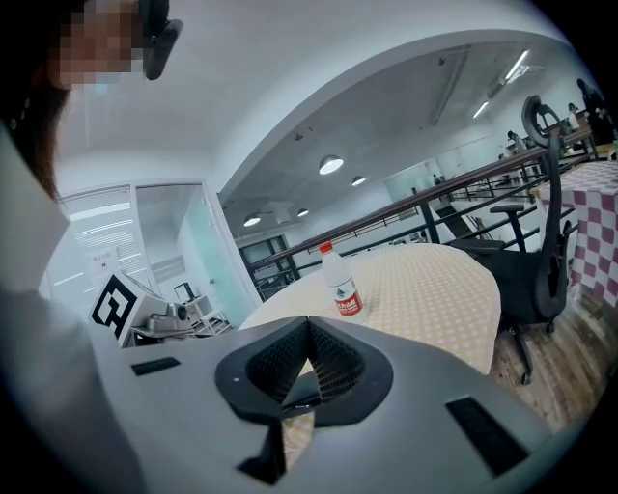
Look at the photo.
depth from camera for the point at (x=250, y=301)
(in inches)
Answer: 71.3 inches.
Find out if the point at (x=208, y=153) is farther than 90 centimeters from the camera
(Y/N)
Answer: Y.
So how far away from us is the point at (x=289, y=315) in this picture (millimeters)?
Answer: 555 millimeters.
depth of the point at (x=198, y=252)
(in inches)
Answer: 82.9 inches.
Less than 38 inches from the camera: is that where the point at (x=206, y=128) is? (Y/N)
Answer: N.
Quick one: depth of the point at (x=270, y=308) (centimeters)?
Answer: 72.5 centimeters.
